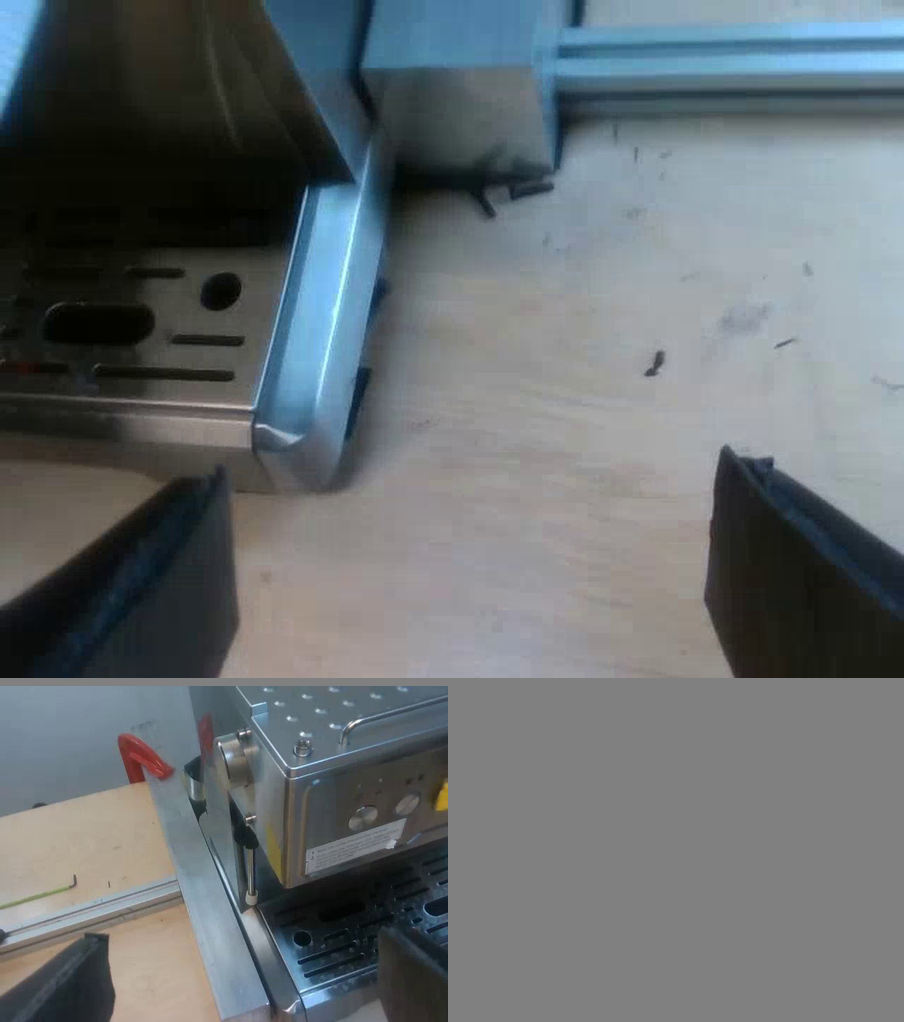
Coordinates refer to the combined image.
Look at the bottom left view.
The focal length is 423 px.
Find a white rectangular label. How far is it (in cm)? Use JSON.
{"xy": [353, 847], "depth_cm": 27.4}
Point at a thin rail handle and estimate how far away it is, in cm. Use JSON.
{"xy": [392, 714], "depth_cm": 22.4}
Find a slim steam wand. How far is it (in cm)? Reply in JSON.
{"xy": [248, 864], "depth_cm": 42.0}
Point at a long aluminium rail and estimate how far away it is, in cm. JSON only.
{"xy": [92, 913], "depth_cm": 52.7}
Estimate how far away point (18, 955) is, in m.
0.53
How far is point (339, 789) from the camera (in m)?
0.23
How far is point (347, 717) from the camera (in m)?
0.23
